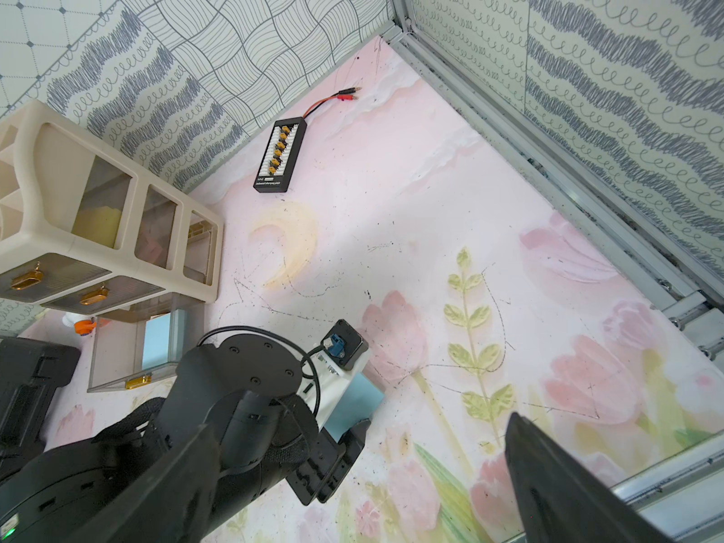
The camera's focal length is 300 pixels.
what is distance of the worktop at (398, 211) to the camera Answer: 0.444 m
How much deeper does the black connector board at (280, 155) sit in the image than the spot at pixel (483, 301)? Answer: 0.199 m
Does the camera see the spot at pixel (245, 339) from a shorter distance than the spot at pixel (578, 499)? Return a boolean. Answer: false
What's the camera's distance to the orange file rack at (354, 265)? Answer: The camera can't see the orange file rack from here.
I want to know how far the spot at pixel (243, 238) is from the spot at pixel (68, 471). Answer: 0.419 m
